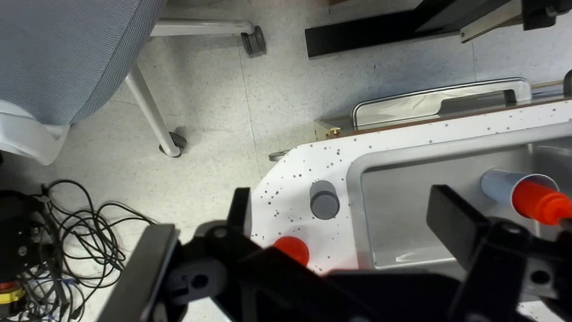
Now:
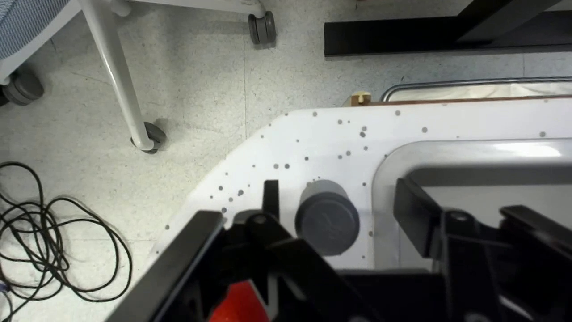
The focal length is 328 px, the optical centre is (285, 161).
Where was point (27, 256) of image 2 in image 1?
[88, 254]
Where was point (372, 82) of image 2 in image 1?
[351, 73]
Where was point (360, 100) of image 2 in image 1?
[335, 132]
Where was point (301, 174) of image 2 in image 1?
[308, 178]
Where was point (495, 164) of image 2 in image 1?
[409, 160]
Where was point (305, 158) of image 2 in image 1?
[309, 169]
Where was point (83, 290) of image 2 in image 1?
hidden
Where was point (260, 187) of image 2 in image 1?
[287, 188]
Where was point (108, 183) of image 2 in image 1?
[144, 185]
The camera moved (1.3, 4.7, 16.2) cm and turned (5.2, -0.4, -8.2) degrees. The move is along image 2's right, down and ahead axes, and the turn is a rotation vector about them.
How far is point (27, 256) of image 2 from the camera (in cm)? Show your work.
Same point in image 1: (88, 254)
Lens distortion: small
Without the rotation = (88, 254) rotated by (-5.2, 0.4, 8.2) degrees = (72, 257)
Shift in x = 72 − 27 = 45 px
Pixels from centre = 72 − 285 = -213 px
Depth = (focal length × move right − pixels from centre × move ahead) / shift = (328 × 1.3 − (-213) × 16.2) / 45 = (426.4 − (-3450.6)) / 45 = 3877 / 45 = 86.2 cm
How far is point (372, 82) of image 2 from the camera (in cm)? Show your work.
Same point in image 1: (351, 73)
Lens distortion: small
Without the rotation = (351, 73) rotated by (-5.2, 0.4, 8.2) degrees = (362, 114)
Shift in y = 114 − 82 = 32 px
Pixels from centre = 114 − 161 = -47 px
Depth = (focal length × move down − pixels from centre × move ahead) / shift = (328 × 4.7 − (-47) × 16.2) / 32 = (1541.6 − (-761.4)) / 32 = 2303 / 32 = 72.0 cm
